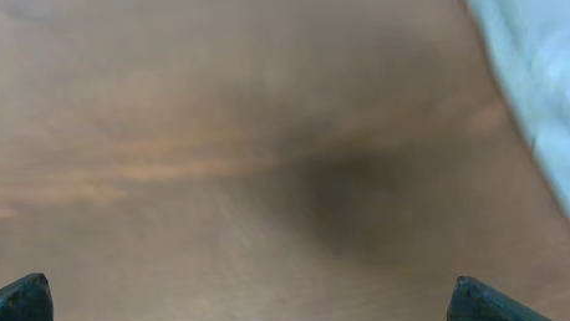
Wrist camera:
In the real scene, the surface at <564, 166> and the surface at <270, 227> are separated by twenty-one centimetres, point to point.
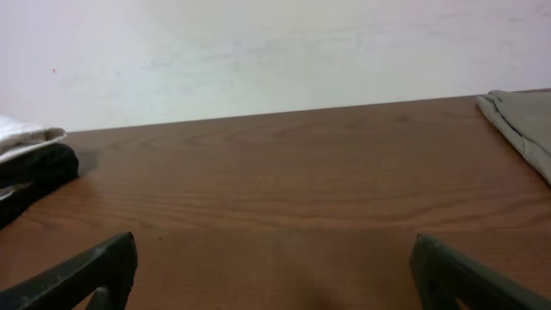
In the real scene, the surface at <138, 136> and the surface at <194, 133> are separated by sixteen centimetres, point to point.
